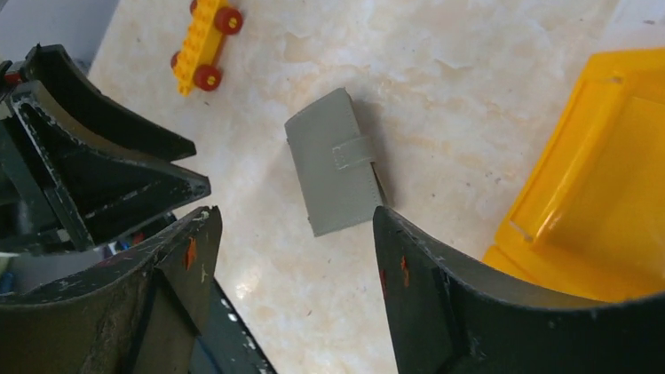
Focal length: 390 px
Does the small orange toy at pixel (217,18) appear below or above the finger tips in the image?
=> Above.
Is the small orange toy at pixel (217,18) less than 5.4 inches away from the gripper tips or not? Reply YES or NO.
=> NO.
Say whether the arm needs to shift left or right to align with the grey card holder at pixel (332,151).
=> right
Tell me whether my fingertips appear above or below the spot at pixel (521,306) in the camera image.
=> Above.
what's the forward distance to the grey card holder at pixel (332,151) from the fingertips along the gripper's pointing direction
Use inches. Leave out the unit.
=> 4.8
